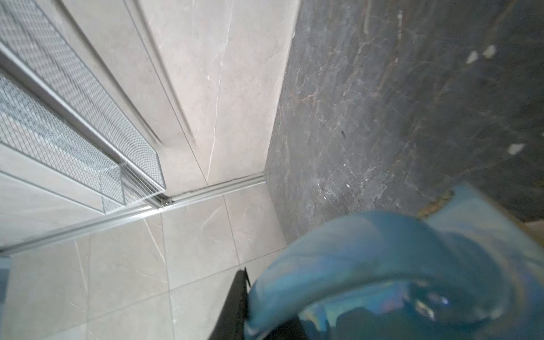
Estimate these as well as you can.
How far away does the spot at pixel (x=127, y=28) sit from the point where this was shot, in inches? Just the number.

10.1

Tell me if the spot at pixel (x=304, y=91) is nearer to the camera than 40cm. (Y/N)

Y.

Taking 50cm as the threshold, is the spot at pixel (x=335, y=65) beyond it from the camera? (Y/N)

N.

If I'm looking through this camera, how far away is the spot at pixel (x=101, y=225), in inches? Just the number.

28.3

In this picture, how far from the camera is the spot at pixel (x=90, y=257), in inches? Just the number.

26.9

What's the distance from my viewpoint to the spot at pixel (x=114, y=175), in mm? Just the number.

430

